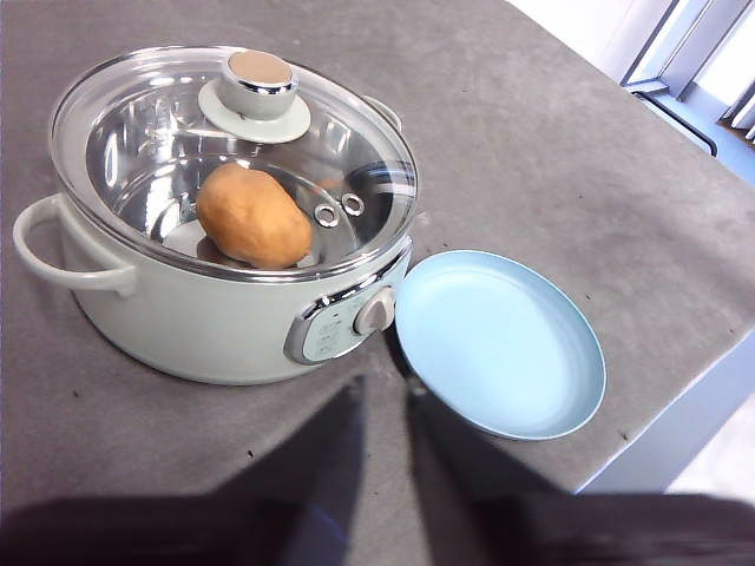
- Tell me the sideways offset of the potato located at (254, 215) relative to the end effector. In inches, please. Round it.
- left by 4in
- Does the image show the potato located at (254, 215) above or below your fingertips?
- above
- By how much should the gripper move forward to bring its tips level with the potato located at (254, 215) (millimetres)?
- approximately 247mm
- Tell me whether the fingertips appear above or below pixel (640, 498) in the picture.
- above
